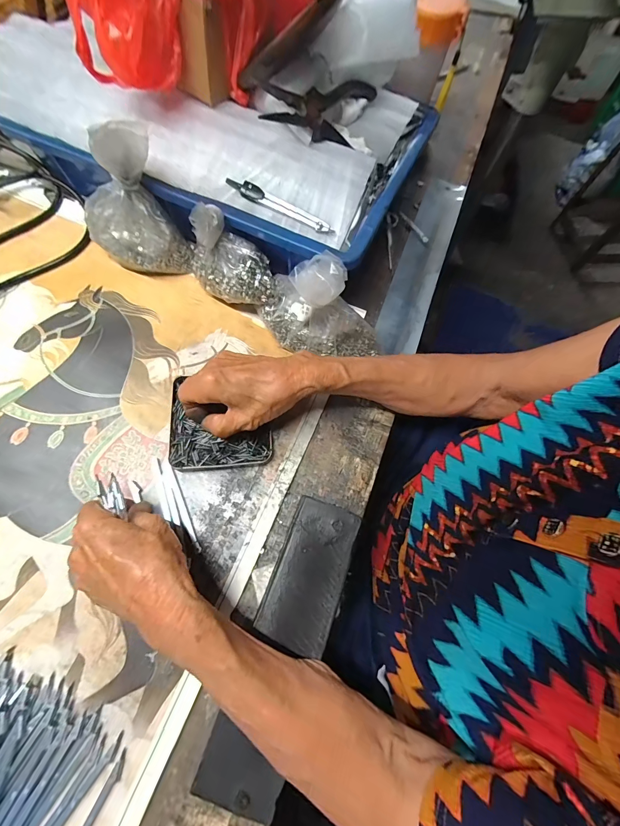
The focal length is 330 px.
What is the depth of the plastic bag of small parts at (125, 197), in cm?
34.1
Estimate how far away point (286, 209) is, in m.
0.33
